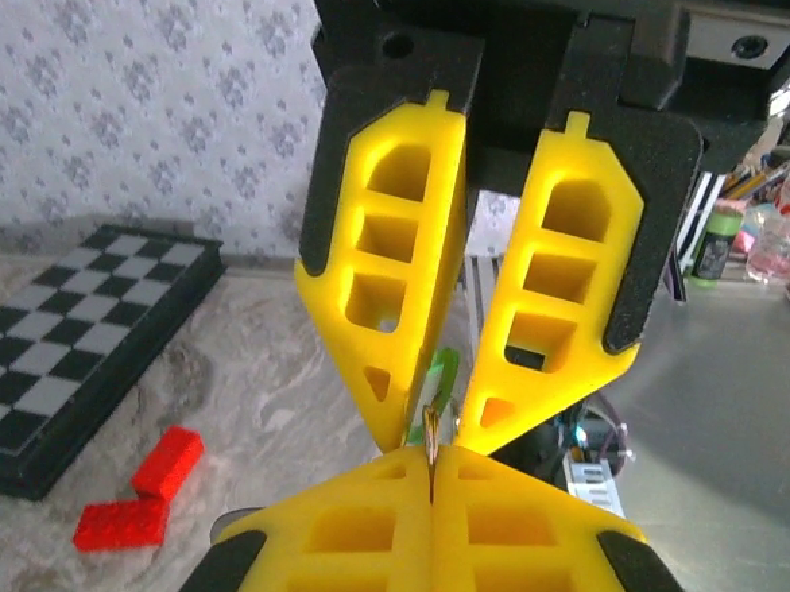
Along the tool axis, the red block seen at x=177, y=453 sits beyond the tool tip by 28.2 cm.
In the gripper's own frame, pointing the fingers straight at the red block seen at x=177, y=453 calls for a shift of 22.1 cm to the left and 26.8 cm down.
